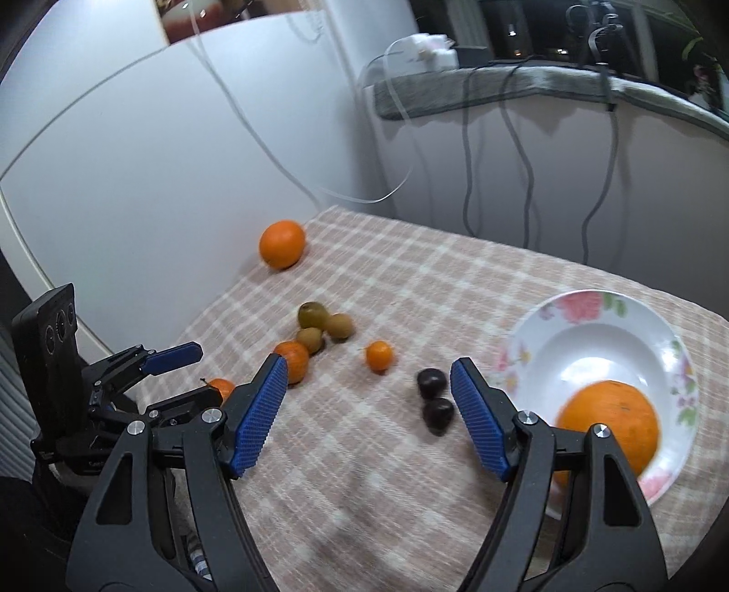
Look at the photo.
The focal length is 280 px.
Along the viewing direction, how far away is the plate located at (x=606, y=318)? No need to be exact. Approx. 17 centimetres
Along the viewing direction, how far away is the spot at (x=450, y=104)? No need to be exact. Approx. 37 centimetres
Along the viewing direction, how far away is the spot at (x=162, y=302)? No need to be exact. Approx. 34 centimetres
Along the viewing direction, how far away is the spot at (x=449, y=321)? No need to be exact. Approx. 25 centimetres
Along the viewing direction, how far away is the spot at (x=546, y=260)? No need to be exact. Approx. 26 centimetres
